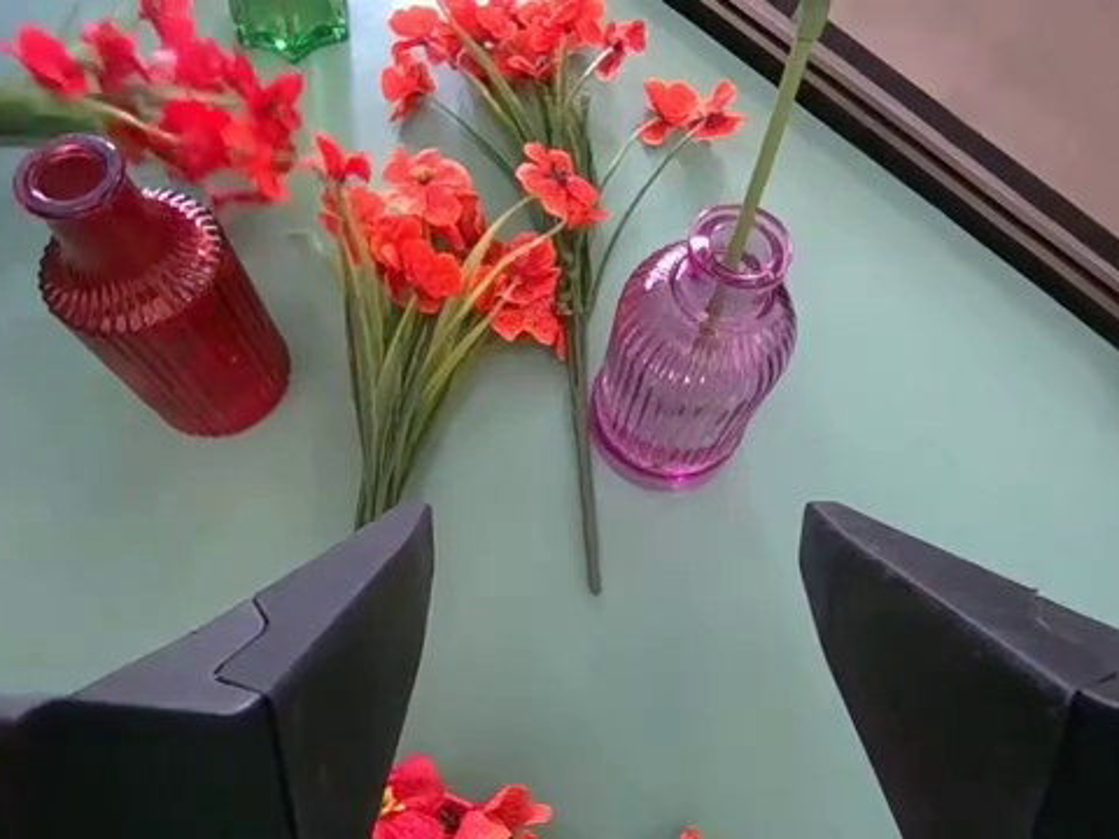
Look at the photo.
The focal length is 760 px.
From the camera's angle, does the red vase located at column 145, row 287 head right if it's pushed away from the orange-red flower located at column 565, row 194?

No.

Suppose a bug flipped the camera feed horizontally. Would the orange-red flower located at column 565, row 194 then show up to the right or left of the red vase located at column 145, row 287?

Left.

